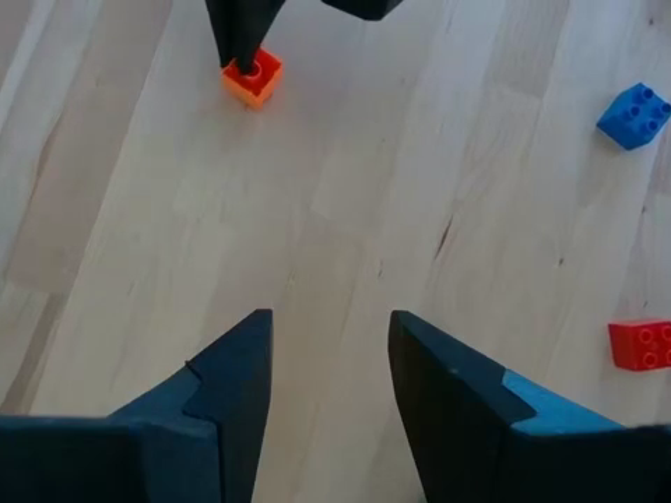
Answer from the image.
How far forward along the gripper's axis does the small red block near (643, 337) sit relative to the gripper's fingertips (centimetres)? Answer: 17.9
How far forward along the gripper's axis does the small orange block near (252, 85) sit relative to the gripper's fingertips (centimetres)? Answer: 23.7
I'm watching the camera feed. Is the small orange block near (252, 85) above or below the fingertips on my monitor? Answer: above
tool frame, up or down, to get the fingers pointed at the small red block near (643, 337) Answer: down
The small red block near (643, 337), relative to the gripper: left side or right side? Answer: right
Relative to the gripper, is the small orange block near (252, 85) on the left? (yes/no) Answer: yes
